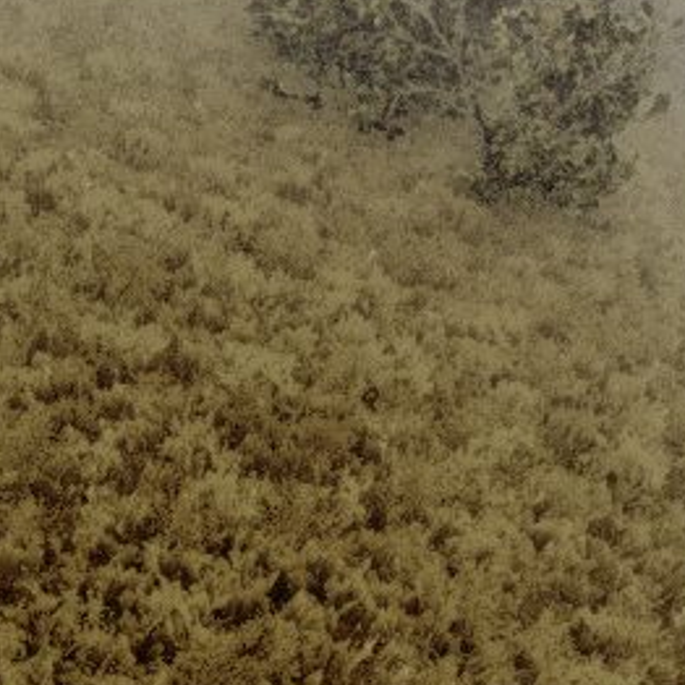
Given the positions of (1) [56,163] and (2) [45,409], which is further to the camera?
(1) [56,163]

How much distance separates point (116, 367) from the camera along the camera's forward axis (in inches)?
280

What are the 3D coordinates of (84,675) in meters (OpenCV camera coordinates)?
(-1.46, 1.90, 4.88)

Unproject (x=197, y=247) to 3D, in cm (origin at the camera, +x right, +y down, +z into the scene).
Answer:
(-148, -99, 879)

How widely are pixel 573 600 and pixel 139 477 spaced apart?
140 inches

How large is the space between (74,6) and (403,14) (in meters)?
4.85

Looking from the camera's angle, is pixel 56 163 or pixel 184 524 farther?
pixel 56 163

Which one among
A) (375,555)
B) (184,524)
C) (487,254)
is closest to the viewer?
(184,524)

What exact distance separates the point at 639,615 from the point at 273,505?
3.04 m

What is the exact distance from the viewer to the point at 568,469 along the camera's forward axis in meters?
7.94

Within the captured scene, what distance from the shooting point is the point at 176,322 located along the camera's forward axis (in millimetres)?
7892

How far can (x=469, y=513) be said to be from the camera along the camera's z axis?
697 cm

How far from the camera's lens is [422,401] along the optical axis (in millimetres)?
7658

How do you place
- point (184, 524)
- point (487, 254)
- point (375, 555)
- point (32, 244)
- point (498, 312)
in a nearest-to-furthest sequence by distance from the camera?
point (184, 524), point (375, 555), point (32, 244), point (498, 312), point (487, 254)

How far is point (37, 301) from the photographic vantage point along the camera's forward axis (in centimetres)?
756

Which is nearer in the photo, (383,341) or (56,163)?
(383,341)

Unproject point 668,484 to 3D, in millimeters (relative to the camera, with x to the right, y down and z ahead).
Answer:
(3139, 1365, 7857)

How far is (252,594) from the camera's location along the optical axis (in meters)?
5.62

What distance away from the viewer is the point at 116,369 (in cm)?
714

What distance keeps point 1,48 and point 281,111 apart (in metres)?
3.72

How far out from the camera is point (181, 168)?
10.0 metres

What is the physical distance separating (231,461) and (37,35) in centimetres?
849

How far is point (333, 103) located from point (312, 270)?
16.9 feet
